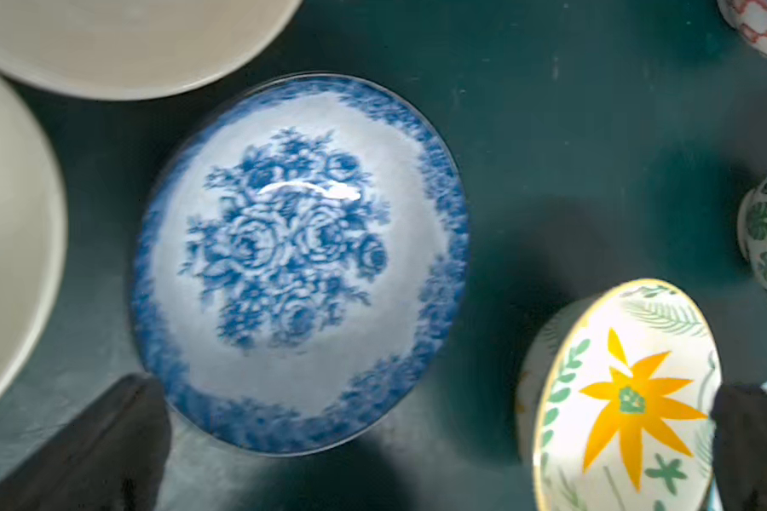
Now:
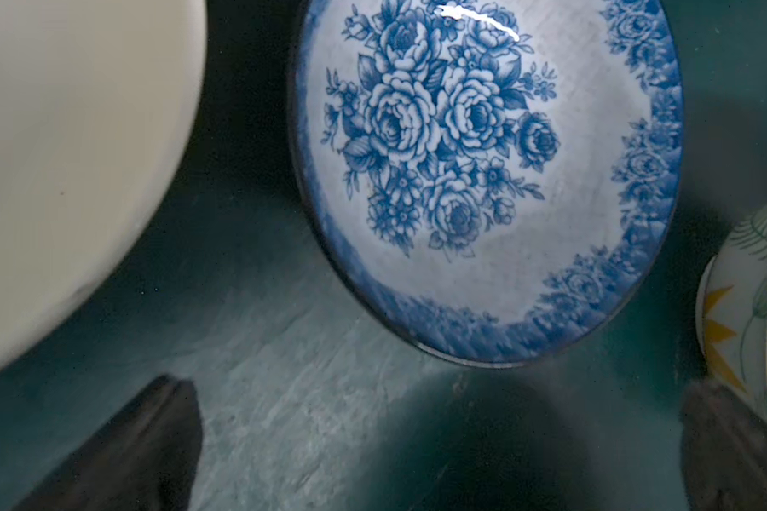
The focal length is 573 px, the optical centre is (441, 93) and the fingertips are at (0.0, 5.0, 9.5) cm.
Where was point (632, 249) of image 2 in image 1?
[416, 359]
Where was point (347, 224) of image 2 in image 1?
[187, 340]
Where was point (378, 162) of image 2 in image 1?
[234, 278]
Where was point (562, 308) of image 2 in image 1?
[353, 406]
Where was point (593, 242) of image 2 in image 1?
[393, 349]
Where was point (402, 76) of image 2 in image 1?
[260, 207]
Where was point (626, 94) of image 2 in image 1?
[434, 231]
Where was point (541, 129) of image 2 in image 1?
[376, 247]
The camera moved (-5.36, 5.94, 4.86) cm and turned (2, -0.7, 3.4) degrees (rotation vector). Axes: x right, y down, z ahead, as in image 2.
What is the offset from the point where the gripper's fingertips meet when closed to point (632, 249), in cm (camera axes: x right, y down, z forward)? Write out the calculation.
Match in image 1: (416, 359)
Lens distortion: small
Corrected for the turn = (416, 359) rotated by (-2, 0.7, -3.4) degrees = (439, 384)
Disparity in x = 439 − 632 = -193 px
Pixels from centre = 439 − 441 = -2 px
Depth = (focal length × move right − pixels from centre × move ahead) / disparity = (573 × (-5.36) − (-2) × 4.86) / (-193) = (-3071.28 − (-9.72)) / (-193) = -3061.56 / (-193) = 15.9 cm
Right of the camera ≈ 5.3 cm
Down from the camera ≈ 4.0 cm
From the fingertips = (right, down, depth) − fingertips = (5.3, 4.0, 15.9) − (0.0, 5.0, 9.5) = (5.3, -1.0, 6.4) cm
Between the fingers? no
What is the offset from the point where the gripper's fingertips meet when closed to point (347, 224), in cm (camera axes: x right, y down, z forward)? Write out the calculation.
Match in image 1: (187, 340)
Lens distortion: small, but non-square pixels can throw off triangulation
Depth ≈ 14.6 cm
Right of the camera ≈ -2.4 cm
Down from the camera ≈ 3.1 cm
From the fingertips = (right, down, depth) − fingertips = (-2.4, 3.1, 14.6) − (0.0, 5.0, 9.5) = (-2.4, -1.9, 5.1) cm
Between the fingers? no
